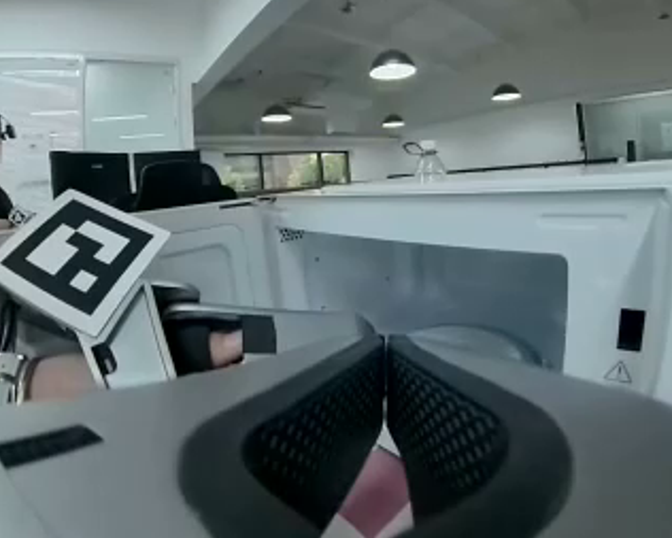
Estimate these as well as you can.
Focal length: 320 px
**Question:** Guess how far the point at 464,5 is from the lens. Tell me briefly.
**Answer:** Approximately 10.2 ft.

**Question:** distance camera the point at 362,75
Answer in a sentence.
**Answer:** The point at 362,75 sits about 16.6 ft away.

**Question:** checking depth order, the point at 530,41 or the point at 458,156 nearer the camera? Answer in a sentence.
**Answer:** The point at 530,41 is nearer the lens.

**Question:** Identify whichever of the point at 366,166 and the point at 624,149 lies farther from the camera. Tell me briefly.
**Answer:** Farther: the point at 366,166

